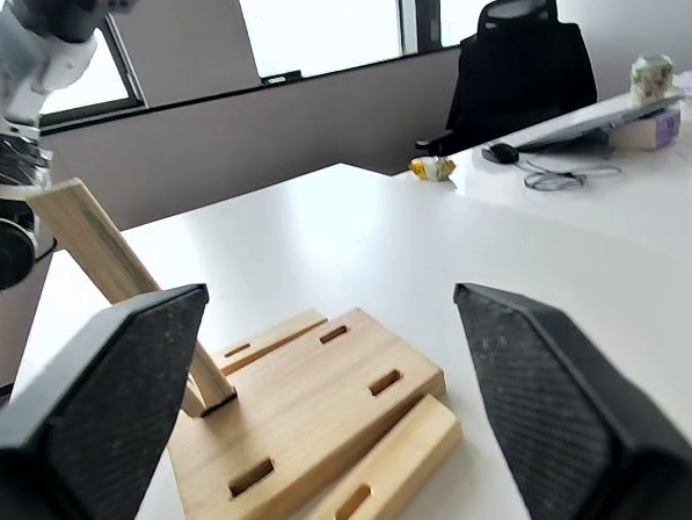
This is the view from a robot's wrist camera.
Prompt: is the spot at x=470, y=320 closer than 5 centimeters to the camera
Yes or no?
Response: No.

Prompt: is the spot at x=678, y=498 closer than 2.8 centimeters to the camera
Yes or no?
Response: No.

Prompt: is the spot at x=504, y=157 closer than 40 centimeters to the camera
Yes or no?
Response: No.

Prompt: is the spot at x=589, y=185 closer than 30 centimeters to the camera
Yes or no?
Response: No.

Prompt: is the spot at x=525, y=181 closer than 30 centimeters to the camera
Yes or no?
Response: No.

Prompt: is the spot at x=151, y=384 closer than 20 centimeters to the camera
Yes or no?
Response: Yes.

